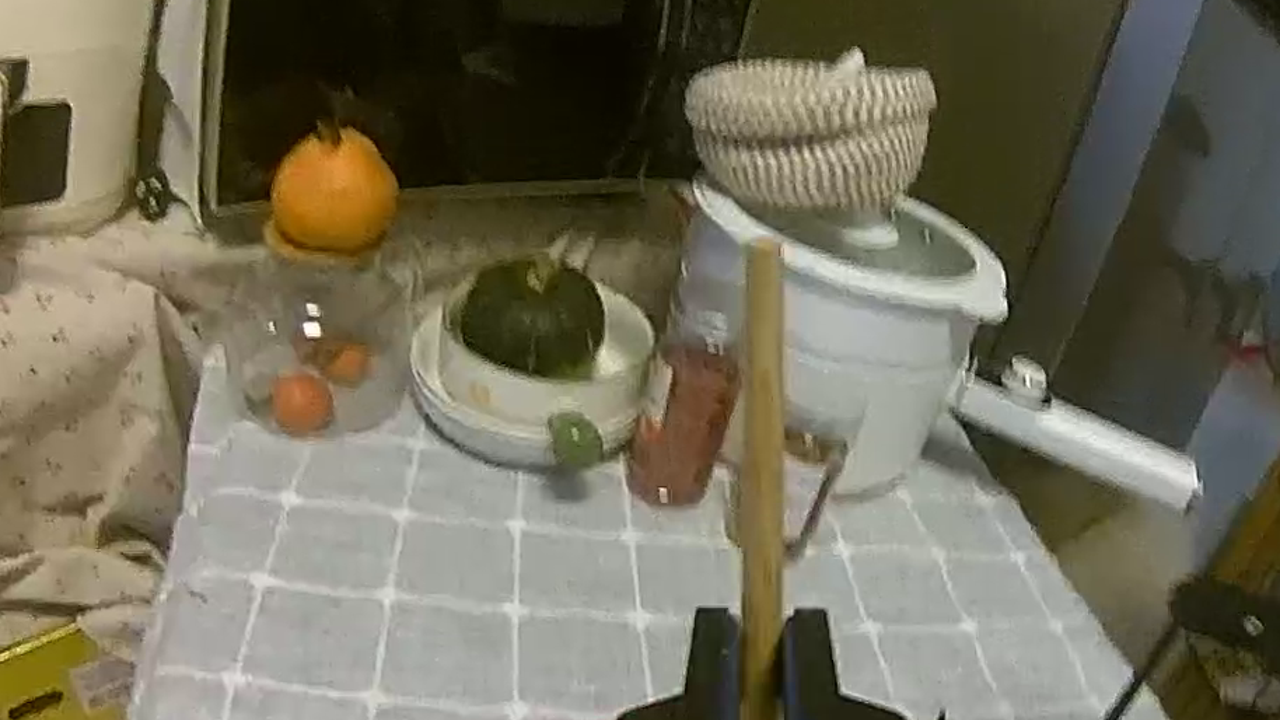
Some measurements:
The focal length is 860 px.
**Question:** Width across the green squash located at x=534, y=313, please. Report lengths in centimeters. No need to be exact. Tell me briefly.
**Answer:** Width-wise, the green squash located at x=534, y=313 comes in at 10 cm.

